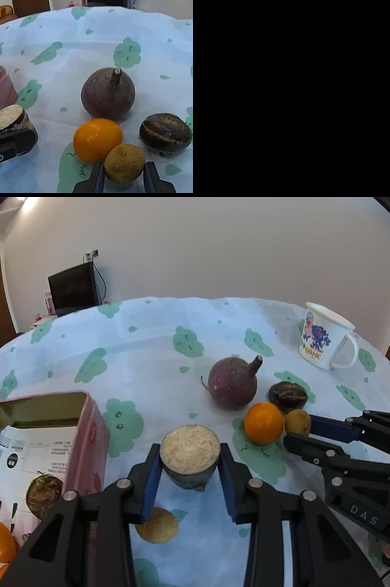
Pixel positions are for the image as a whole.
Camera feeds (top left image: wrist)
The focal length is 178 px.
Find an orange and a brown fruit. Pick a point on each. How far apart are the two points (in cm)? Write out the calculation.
Orange: pixel (98, 139), depth: about 12.8 cm
Brown fruit: pixel (124, 162), depth: about 11.0 cm
Difference across the image: about 2.3 cm
Depth difference = 12.8 - 11.0 = 1.8 cm
Total distance = sqrt(difference across the image^2 + depth difference^2) = sqrt(2.3^2 + 1.8^2) = 2.9 cm
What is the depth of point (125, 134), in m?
0.164
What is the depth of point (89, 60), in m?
0.257
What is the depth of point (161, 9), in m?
1.250
